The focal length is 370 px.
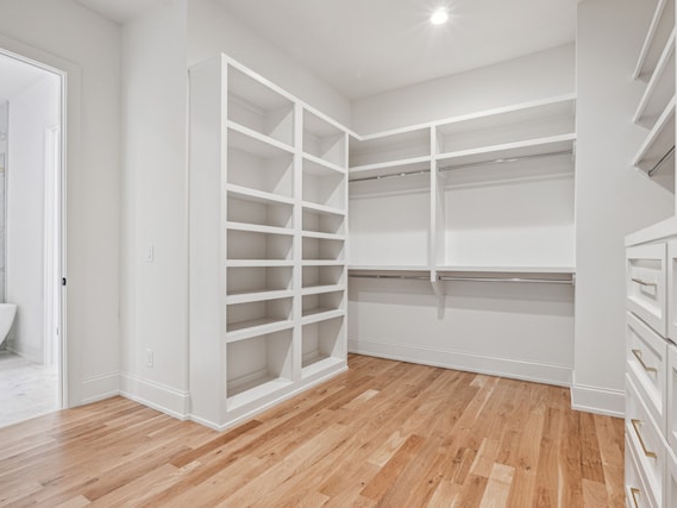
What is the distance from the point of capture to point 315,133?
3.48 meters

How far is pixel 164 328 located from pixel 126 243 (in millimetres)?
749

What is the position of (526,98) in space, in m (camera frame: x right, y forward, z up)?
(1.60, 3.09, 1.32)

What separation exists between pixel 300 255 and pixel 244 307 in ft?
1.91

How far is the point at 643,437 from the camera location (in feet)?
3.58

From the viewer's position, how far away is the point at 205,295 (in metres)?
2.27

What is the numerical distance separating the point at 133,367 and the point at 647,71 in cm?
395

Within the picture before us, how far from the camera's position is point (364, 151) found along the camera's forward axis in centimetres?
390

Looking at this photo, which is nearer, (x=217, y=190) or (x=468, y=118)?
(x=217, y=190)

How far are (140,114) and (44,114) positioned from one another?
1689mm

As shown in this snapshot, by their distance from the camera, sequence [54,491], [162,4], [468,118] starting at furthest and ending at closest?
[468,118]
[162,4]
[54,491]

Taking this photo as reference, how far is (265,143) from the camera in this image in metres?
2.59

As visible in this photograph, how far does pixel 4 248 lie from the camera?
404 centimetres

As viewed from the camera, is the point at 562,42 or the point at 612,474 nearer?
the point at 612,474

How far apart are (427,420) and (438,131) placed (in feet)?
7.70

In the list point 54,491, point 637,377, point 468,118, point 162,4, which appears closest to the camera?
point 637,377

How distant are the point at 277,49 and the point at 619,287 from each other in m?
3.13

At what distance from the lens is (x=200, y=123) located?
233 centimetres

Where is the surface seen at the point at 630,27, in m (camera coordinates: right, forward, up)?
(1.90, 2.35, 1.47)

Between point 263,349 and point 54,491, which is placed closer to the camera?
point 54,491

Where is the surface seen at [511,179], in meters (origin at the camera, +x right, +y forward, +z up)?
(1.49, 3.15, 0.65)

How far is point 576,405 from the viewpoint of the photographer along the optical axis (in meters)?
2.45

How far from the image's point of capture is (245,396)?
2.49 metres
